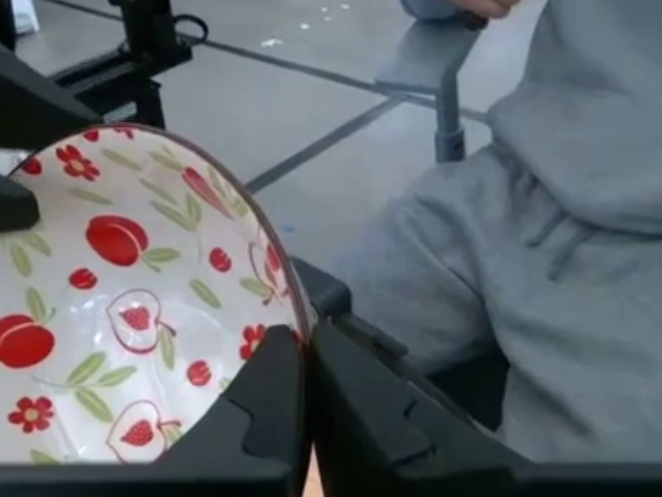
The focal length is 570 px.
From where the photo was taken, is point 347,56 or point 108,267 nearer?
point 108,267

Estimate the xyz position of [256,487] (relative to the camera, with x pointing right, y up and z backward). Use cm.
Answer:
(-0.5, -1.5, -3.5)

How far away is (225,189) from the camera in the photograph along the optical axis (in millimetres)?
122

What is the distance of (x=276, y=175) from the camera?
6.610ft

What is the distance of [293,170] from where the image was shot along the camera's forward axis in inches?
80.49

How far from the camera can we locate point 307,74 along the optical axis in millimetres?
2710

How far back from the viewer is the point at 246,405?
7.2cm

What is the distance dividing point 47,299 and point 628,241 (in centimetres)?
57.8

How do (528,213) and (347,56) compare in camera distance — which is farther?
(347,56)

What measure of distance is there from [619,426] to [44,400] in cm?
47.1

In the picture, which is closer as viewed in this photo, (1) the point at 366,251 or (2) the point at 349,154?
(1) the point at 366,251

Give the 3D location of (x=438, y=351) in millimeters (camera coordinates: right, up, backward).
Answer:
(114, -112, -636)

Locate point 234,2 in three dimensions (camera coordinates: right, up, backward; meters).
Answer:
(-0.640, 1.613, -3.664)

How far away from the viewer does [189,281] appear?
5.53 inches

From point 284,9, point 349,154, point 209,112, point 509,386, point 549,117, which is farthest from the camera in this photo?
point 284,9

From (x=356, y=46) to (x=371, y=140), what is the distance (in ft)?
3.281

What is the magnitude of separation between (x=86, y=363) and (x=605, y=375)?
1.574 ft

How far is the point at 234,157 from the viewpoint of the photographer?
212.2 centimetres

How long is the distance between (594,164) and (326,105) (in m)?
1.927

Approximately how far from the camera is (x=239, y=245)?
128 mm

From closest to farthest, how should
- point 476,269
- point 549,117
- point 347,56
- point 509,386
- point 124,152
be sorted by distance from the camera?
point 124,152
point 509,386
point 476,269
point 549,117
point 347,56

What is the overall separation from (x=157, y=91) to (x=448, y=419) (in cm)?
66.5

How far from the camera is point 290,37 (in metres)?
3.097
